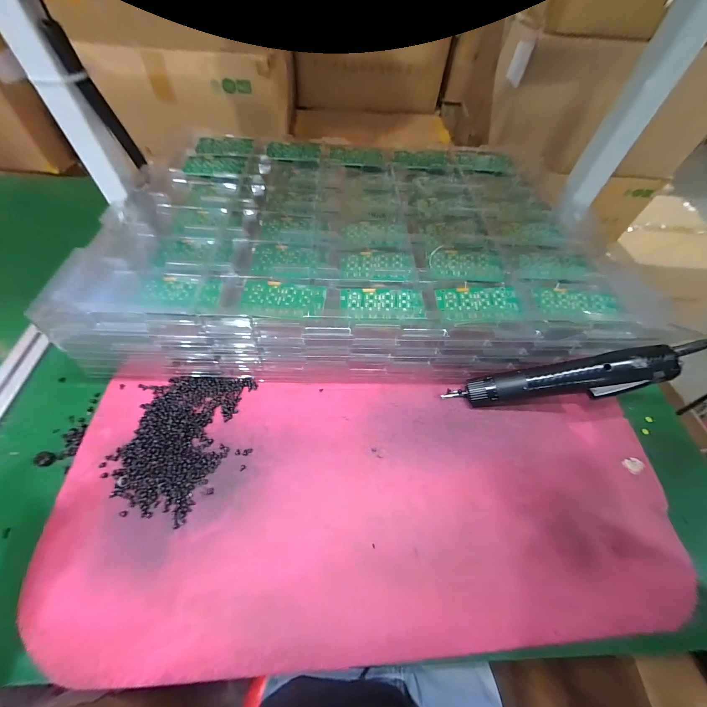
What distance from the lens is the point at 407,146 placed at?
111.7cm

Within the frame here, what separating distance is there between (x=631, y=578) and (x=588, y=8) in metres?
1.034

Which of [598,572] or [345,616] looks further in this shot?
[598,572]

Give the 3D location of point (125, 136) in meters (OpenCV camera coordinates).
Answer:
(-0.338, -0.322, 0.452)

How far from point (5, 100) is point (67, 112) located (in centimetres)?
58.6

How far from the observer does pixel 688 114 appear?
34.12 inches

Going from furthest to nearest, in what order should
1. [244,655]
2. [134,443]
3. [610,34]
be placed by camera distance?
[610,34]
[134,443]
[244,655]

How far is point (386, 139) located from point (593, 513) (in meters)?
1.283

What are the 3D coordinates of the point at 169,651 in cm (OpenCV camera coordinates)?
(-14.5, 23.4, 23.9)

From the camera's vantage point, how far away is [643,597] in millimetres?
273

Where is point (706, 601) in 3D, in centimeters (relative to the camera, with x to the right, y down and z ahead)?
(31.8, 22.4, 27.4)

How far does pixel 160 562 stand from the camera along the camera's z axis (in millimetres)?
269

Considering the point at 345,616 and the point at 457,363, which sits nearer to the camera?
the point at 345,616

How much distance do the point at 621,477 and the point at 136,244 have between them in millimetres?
613

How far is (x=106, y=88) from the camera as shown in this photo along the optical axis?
2.197ft

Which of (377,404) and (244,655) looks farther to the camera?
(377,404)

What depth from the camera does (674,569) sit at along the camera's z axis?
28.2cm

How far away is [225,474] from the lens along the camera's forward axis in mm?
315

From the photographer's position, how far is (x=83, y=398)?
36.2 cm

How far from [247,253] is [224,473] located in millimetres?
262

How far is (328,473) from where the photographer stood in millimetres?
317

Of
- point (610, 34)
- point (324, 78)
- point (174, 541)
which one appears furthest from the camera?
point (324, 78)

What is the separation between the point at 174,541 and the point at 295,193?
1.542 feet
